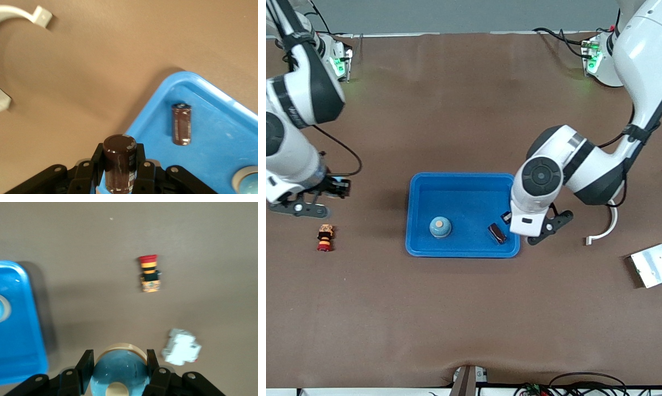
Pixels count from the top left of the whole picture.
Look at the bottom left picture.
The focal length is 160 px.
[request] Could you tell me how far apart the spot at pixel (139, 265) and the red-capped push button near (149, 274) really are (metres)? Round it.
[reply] 0.04m
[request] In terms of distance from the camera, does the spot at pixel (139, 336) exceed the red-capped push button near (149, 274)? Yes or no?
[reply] Yes
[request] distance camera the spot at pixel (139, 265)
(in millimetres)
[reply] 348mm
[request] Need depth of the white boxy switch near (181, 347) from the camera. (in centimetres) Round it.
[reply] 36cm
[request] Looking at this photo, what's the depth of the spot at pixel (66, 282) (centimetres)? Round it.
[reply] 34cm
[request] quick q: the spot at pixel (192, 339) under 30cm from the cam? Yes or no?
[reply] No
